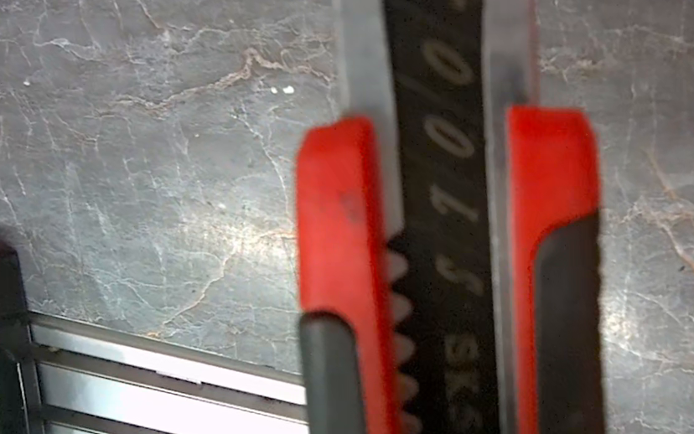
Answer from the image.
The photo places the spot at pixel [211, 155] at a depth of 25.5 centimetres.
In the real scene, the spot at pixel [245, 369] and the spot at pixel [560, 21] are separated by 19.7 centimetres, point to point.
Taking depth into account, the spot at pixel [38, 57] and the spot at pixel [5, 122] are 3.2 centimetres apart.
